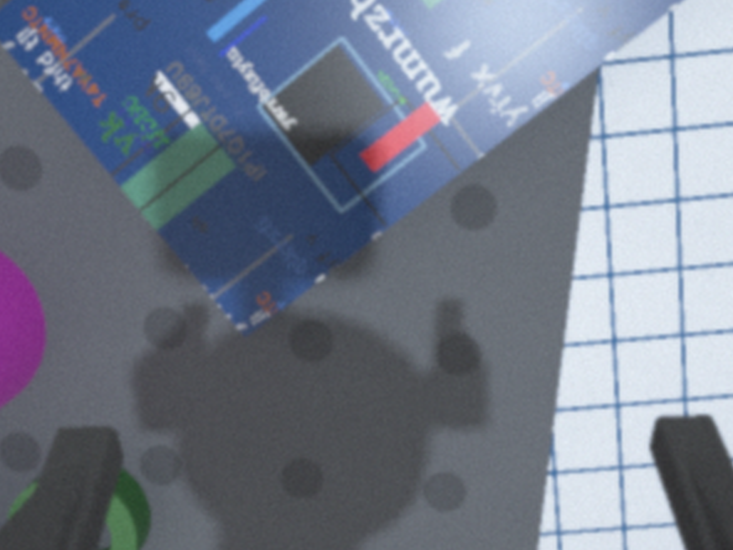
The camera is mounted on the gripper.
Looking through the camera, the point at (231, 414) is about 0.350 m away.
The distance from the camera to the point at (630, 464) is 0.345 m.
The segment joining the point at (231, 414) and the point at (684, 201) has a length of 0.193 m.
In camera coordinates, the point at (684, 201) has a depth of 0.323 m.
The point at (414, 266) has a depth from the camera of 0.333 m.
